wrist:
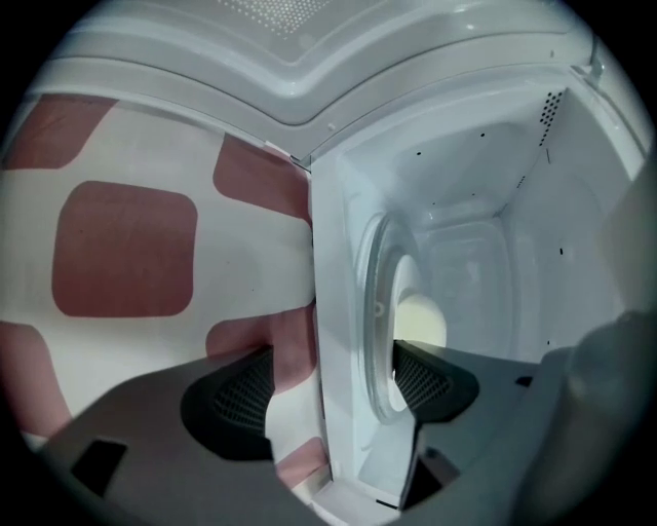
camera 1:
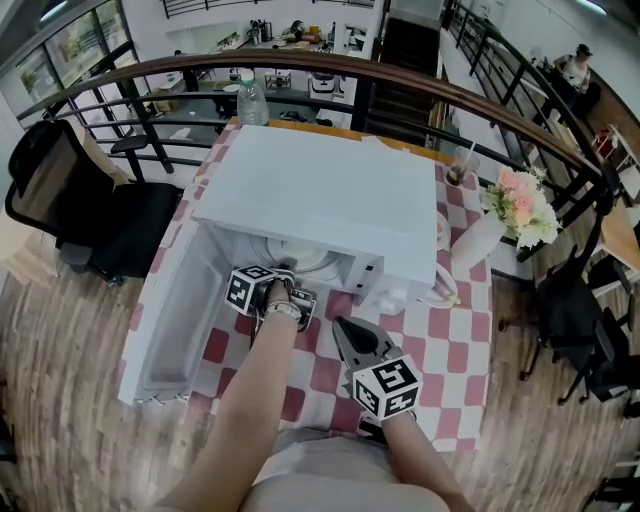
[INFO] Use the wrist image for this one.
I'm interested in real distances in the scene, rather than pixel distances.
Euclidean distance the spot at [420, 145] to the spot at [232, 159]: 5.5 inches
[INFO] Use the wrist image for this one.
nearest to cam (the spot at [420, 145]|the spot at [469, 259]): the spot at [420, 145]
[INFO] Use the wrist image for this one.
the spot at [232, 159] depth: 3.4 inches
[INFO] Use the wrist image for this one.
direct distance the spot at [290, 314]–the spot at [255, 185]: 3.9 inches
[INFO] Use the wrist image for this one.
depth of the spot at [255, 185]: 3.9 inches
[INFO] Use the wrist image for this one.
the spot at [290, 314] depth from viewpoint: 4.3 inches
